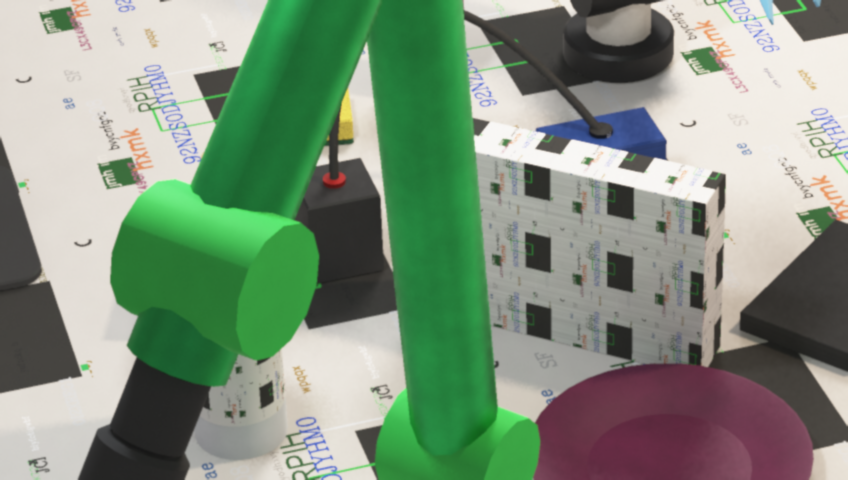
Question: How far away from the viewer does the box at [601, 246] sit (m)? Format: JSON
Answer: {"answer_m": 2.79}

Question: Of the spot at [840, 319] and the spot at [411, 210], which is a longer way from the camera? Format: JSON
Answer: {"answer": "spot at [840, 319]"}

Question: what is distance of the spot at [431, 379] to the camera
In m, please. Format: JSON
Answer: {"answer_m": 2.37}

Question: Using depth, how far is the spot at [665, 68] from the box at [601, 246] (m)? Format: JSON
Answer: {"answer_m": 0.54}

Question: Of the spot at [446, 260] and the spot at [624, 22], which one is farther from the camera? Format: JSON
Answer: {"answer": "spot at [624, 22]"}

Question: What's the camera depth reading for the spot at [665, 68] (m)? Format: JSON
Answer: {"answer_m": 3.28}

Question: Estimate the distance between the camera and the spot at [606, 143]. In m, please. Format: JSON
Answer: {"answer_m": 2.99}

